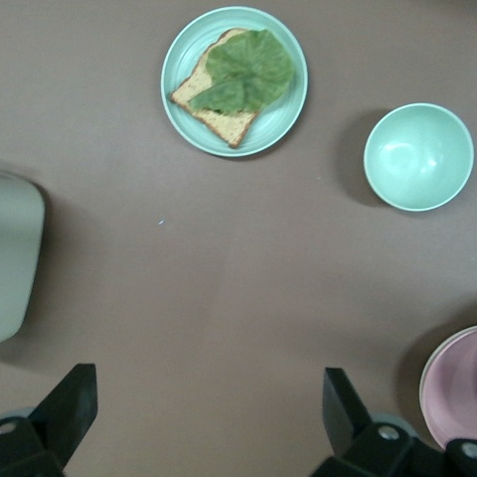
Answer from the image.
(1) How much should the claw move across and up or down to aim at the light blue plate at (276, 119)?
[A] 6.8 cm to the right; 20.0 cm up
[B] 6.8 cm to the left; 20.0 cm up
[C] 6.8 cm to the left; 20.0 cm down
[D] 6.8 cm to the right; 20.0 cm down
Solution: A
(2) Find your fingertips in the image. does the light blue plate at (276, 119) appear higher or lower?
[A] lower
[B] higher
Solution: B
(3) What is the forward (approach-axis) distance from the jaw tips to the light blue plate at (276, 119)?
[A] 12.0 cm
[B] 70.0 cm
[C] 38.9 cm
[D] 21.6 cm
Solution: C
